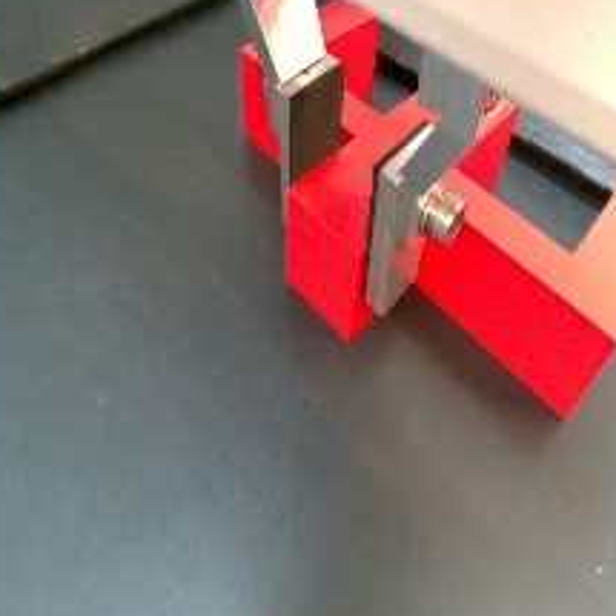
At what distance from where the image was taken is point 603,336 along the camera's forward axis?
0.424ft

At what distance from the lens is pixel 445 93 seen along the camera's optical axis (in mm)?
100

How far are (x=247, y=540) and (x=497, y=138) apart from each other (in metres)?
0.156

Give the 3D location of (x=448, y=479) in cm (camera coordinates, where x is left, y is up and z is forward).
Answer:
(-4.0, -3.7, 12.7)

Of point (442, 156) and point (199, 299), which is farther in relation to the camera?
point (199, 299)

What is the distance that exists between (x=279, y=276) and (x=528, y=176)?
0.123 m

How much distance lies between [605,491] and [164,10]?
0.839 ft

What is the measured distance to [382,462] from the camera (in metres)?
0.128

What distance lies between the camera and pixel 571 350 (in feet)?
0.455

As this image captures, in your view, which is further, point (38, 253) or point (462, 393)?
point (38, 253)

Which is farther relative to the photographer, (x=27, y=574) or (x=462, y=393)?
(x=462, y=393)

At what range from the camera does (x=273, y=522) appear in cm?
11.8

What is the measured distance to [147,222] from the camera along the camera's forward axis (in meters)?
0.174

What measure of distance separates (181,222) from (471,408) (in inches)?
4.59

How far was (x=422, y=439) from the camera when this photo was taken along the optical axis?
13.3 cm

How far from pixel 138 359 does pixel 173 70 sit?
136 mm

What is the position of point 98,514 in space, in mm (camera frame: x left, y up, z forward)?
(55, -41, 117)

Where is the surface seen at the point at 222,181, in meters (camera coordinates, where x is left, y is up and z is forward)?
(0.035, 0.039, 0.188)

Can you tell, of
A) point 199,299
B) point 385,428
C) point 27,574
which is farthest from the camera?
point 199,299

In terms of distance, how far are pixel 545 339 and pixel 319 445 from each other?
0.079 meters

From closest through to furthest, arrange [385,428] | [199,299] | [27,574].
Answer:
1. [27,574]
2. [385,428]
3. [199,299]

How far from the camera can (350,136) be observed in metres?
0.174

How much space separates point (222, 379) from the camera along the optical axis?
140 mm
